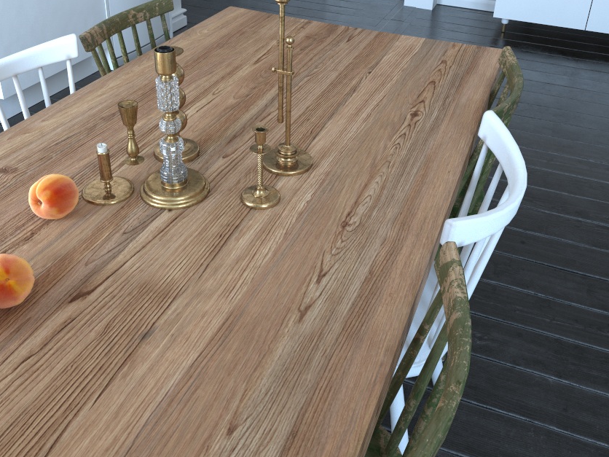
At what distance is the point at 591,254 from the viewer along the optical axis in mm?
2356

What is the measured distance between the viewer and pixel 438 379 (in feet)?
3.12

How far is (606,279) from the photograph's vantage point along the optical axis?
7.37ft

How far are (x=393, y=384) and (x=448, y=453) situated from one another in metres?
0.68

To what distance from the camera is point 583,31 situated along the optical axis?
443 cm

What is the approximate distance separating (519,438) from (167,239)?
43.1 inches

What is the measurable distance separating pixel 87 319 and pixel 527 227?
1885 millimetres

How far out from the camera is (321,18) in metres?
4.48

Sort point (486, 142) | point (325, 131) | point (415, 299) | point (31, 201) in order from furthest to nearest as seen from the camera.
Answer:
point (325, 131) → point (486, 142) → point (31, 201) → point (415, 299)

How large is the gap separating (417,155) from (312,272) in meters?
0.48

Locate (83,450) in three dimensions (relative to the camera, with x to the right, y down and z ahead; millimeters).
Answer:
(-273, 270, 842)

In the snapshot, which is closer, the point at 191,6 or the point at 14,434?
the point at 14,434

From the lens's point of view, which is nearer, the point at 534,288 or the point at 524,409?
the point at 524,409

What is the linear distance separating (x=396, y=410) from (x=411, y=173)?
1.64 feet

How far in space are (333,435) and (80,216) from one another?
2.16 ft

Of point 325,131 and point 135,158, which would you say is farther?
point 325,131

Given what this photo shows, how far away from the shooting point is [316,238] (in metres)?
1.20

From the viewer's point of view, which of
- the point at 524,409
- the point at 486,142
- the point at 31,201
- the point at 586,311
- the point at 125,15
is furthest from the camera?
the point at 586,311

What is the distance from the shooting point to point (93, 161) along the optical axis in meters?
1.40

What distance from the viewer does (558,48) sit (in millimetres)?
4128

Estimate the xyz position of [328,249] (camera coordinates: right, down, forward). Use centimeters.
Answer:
(4, 4, 117)

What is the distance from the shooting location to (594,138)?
3088 millimetres

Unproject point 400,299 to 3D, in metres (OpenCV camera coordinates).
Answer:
(0.16, 0.11, 1.07)
